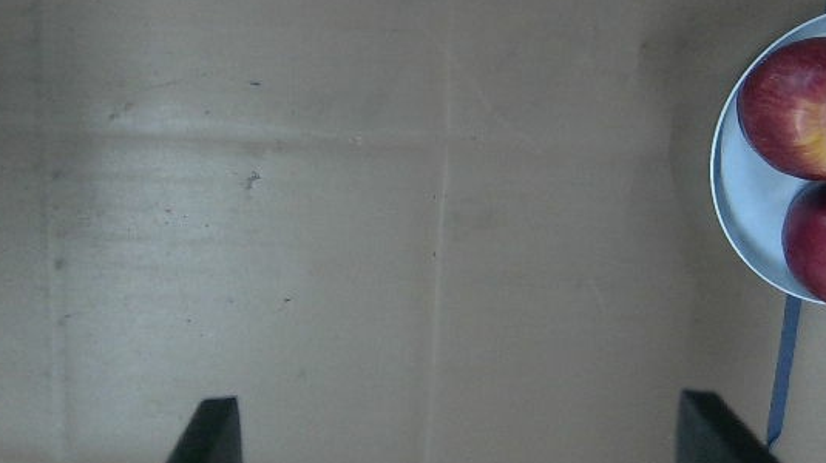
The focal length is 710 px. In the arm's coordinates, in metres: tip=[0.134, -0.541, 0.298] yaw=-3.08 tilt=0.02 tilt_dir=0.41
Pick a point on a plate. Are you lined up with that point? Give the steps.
Plate: at (754, 195)
Going straight down, the gripper lands at: (431, 197)
Error right in the image ≈ 0.202 m
Error up in the image ≈ -0.001 m
Image right, in the arm's axes = (cos(yaw), sin(yaw)) = (cos(-3.08), sin(-3.08)) = (-0.998, -0.062)
Image up, in the arm's axes = (-sin(yaw), cos(yaw)) = (0.062, -0.998)
Move = error right × image right + error up × image up = 0.202 × (-0.998, -0.062) + (-0.001) × (0.062, -0.998) = (-0.202, -0.012) m
Target = tip + move = (0.134, -0.541) + (-0.202, -0.012) = (-0.068, -0.553) m
Length of the move = √((-0.202)² + (-0.012)²) = 0.202 m
Lined up (within 0.02 m)? 0.202 ≥ 0.02, so no
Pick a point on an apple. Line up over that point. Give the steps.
Apple: at (815, 105)
Going straight down, the gripper lands at: (431, 197)
Error right in the image ≈ 0.201 m
Error up in the image ≈ 0.058 m
Image right, in the arm's axes = (cos(yaw), sin(yaw)) = (cos(-3.08), sin(-3.08)) = (-0.998, -0.062)
Image up, in the arm's axes = (-sin(yaw), cos(yaw)) = (0.062, -0.998)
Move = error right × image right + error up × image up = 0.201 × (-0.998, -0.062) + 0.058 × (0.062, -0.998) = (-0.197, -0.070) m
Target = tip + move = (0.134, -0.541) + (-0.197, -0.070) = (-0.063, -0.611) m
Length of the move = √((-0.197)² + (-0.070)²) = 0.209 m
Lined up before the move (within 0.02 m)? 0.209 ≥ 0.02, so no
